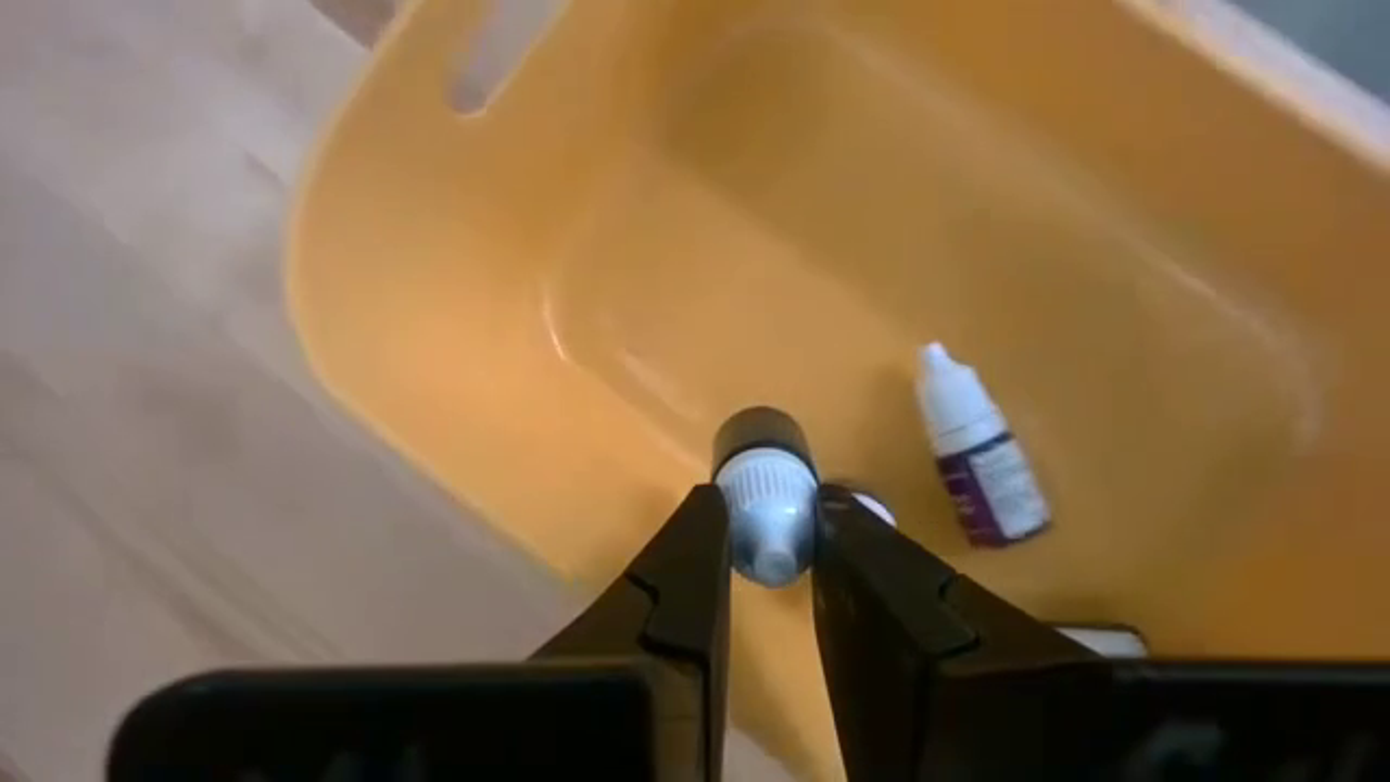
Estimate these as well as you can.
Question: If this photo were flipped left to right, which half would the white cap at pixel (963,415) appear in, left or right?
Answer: left

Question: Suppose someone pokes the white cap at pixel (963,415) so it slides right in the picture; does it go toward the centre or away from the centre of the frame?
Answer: away from the centre

